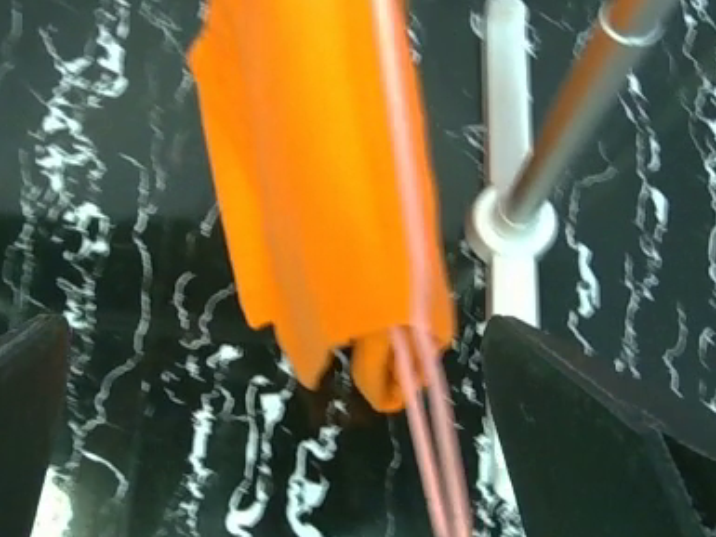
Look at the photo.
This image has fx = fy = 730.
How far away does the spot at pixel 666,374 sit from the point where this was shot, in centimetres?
52.1 cm

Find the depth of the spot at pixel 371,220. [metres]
0.263 m

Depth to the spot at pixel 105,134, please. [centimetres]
54.6 cm

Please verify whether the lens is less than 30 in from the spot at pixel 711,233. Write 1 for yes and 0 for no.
1

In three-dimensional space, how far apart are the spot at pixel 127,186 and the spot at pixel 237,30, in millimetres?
192 mm

